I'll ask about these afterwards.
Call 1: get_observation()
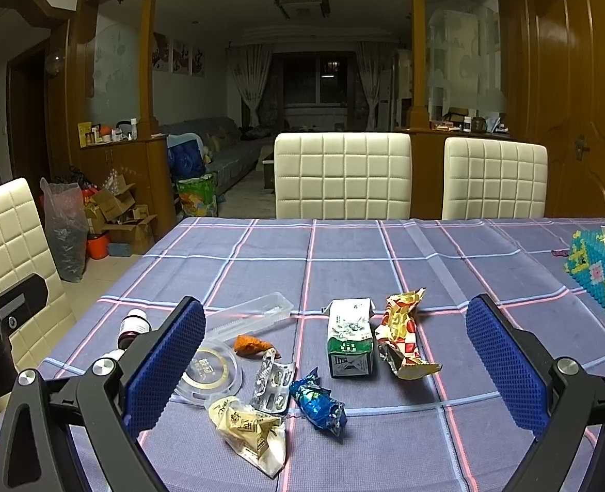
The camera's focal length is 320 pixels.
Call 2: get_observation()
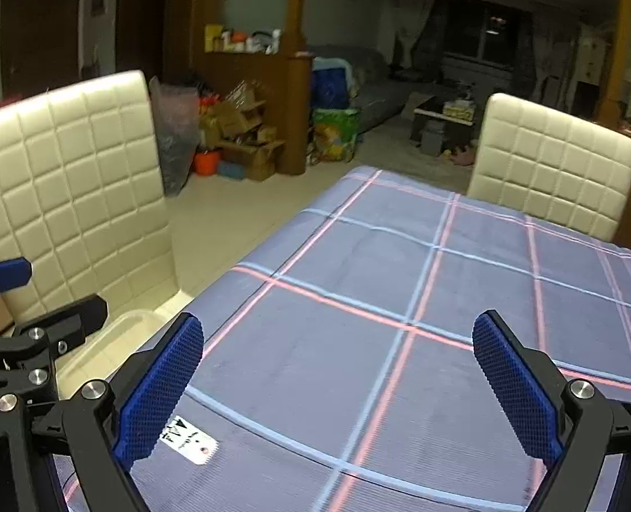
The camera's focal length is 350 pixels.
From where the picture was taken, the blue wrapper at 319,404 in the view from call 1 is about 26.9 centimeters away.
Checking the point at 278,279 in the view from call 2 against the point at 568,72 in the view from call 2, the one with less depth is the point at 278,279 in the view from call 2.
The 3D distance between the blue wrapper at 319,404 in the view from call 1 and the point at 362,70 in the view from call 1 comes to 537.9 centimeters.
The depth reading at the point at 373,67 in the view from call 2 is 463.4 centimeters.
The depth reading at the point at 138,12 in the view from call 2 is 247.5 centimeters.
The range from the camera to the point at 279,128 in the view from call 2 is 229.7 centimeters.
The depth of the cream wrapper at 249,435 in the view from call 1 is 24.4 centimeters.
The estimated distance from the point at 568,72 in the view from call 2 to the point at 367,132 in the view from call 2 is 325.4 centimeters.
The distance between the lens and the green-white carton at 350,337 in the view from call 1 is 34.7 centimeters.
